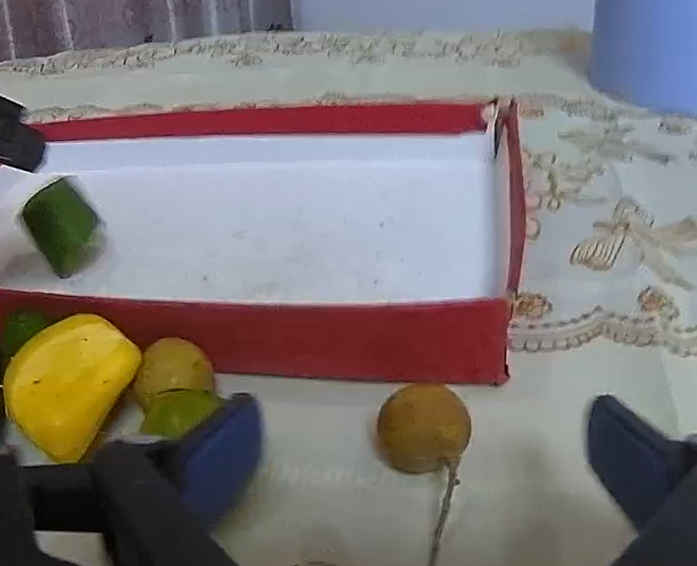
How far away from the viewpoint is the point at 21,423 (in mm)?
194

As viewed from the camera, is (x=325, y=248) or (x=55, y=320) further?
(x=325, y=248)

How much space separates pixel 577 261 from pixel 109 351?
192mm

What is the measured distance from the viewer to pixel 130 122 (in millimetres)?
400

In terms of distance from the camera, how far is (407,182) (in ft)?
1.163

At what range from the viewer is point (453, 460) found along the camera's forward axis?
0.190 meters

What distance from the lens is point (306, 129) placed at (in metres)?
0.382

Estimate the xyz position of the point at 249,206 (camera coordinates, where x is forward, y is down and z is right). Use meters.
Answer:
(0.348, -0.039, -0.051)

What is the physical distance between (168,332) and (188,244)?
0.321 feet

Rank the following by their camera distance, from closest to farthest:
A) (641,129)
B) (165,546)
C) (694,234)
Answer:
1. (165,546)
2. (694,234)
3. (641,129)

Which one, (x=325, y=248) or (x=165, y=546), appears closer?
(x=165, y=546)

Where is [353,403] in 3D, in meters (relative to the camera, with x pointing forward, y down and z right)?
(0.224, 0.040, 0.001)

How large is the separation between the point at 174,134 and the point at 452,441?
0.283m

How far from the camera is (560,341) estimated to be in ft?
0.786

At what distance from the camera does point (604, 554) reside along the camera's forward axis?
16.1cm

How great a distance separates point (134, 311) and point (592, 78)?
416 mm

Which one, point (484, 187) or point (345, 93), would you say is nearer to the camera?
point (484, 187)

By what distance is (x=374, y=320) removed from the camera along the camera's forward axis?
0.215 metres

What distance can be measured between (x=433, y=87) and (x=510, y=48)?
13.3 cm

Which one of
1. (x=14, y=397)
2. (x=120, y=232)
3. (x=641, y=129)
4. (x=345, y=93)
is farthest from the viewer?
(x=345, y=93)

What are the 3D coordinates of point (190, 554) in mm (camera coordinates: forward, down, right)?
(68, 29, -17)

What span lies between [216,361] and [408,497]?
0.087 meters

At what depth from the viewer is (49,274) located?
0.308 metres
